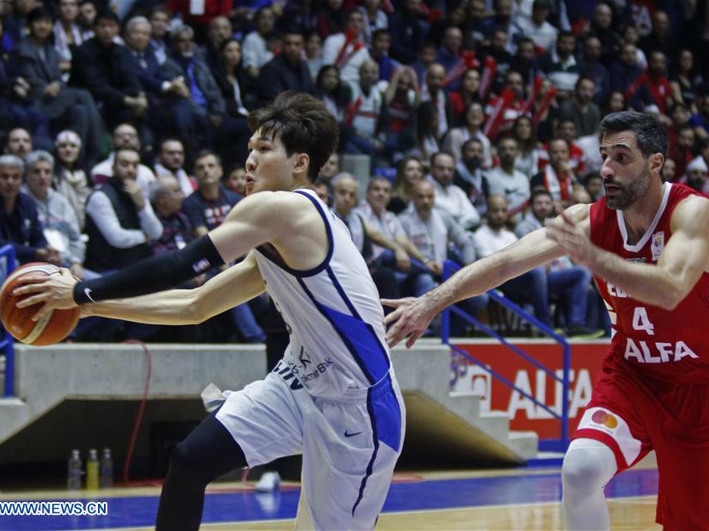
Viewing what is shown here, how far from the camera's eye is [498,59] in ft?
49.3

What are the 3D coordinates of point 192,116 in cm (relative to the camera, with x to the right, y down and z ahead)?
(-164, -151, 1095)

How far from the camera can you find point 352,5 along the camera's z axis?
45.5ft

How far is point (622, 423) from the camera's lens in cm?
435

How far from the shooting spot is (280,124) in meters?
4.13

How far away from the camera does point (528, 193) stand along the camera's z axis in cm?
1264

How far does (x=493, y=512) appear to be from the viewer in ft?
25.2

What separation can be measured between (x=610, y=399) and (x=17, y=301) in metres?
2.37

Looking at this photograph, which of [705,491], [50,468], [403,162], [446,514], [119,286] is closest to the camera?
[119,286]

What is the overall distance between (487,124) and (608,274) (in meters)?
10.2

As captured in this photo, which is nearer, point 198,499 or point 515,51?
point 198,499

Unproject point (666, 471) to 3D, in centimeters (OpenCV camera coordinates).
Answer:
(128, 85, 445)

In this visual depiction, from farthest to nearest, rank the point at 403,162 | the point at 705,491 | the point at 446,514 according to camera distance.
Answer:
the point at 403,162 > the point at 446,514 > the point at 705,491

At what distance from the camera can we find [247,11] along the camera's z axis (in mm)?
13043

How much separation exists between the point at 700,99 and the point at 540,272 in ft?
26.6

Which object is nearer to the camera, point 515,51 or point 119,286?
point 119,286

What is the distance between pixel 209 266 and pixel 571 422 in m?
8.08

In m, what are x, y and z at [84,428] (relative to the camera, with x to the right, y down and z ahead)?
(-2.37, 1.43, 9.56)

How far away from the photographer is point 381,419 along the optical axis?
12.8ft

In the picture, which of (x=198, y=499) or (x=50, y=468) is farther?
(x=50, y=468)

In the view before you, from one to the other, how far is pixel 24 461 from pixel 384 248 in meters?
3.65

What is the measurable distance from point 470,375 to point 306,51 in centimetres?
457

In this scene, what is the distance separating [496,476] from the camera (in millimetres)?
9707
